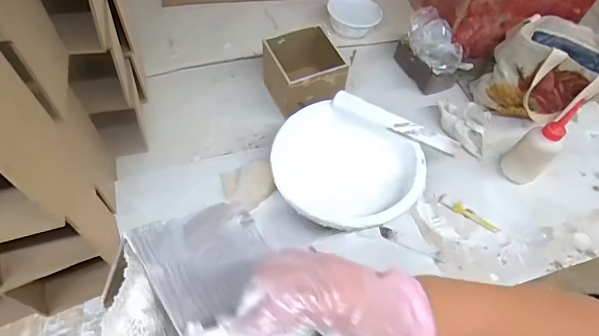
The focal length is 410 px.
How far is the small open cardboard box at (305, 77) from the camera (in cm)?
71.5
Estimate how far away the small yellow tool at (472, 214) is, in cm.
65.8
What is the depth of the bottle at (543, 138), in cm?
64.1
